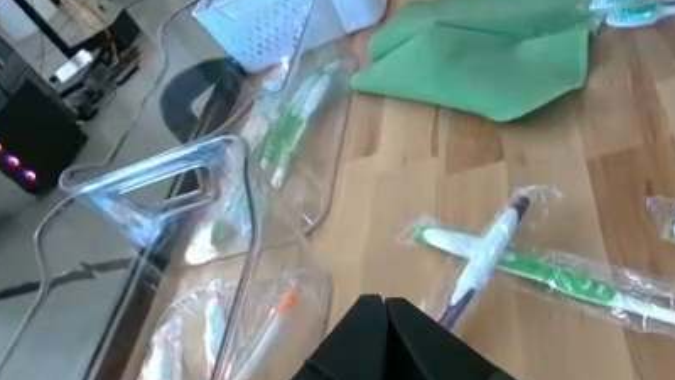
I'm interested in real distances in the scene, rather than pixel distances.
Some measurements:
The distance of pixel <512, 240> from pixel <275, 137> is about 24.3 centimetres.
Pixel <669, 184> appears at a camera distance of 26.8 centimetres.
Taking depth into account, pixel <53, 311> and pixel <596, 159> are 233.4 centimetres apart.
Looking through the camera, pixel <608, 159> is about 29.7 centimetres away.
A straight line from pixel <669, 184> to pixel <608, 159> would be 3.6 centimetres long.
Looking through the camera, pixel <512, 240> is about 28.9 centimetres away.
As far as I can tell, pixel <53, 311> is 217.2 centimetres from the camera.
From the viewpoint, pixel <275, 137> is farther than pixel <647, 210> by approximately 20.6 centimetres.
